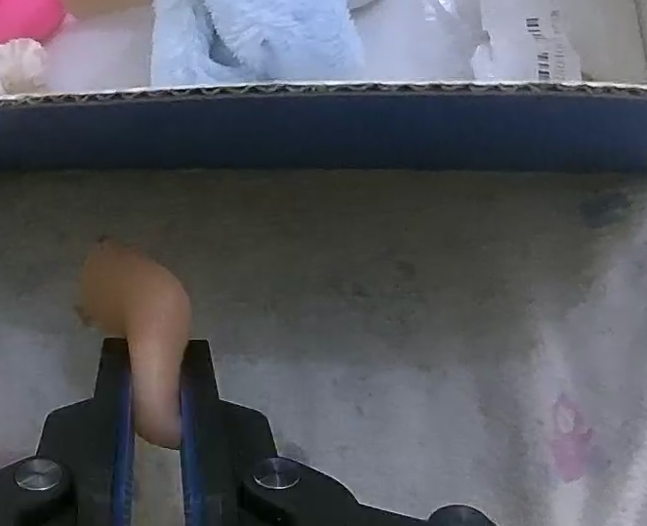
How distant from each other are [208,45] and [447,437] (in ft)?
0.408

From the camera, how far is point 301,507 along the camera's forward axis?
0.252ft

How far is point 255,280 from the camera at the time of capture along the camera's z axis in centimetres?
18.4

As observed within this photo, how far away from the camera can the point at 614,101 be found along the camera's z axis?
0.079 metres

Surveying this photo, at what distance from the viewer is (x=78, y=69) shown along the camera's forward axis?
0.205 m

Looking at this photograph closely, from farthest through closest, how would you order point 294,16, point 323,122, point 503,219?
point 503,219 > point 294,16 > point 323,122

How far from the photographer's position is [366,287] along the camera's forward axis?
0.181 m

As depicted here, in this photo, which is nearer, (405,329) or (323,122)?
(323,122)

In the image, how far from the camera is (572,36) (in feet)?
0.607

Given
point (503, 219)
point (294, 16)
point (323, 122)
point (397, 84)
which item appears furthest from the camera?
point (503, 219)

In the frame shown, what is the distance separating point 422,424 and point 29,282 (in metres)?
0.138

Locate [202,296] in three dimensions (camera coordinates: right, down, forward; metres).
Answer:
(-0.037, 0.010, 0.183)

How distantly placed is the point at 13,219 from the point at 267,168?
0.096 meters

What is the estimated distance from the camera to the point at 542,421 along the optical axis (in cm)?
16.4

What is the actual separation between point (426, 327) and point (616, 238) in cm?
6.8

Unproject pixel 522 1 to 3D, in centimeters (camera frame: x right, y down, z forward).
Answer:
(7.1, -8.2, 17.9)

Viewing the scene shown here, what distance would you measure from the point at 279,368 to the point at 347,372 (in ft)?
0.066

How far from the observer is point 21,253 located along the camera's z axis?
0.636 feet

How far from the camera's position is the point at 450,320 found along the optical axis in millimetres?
176

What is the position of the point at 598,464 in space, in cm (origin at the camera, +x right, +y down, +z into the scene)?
(8.4, 5.8, 15.7)

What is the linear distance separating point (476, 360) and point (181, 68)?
115 millimetres

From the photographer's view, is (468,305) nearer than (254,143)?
No

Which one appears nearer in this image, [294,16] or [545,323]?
[294,16]
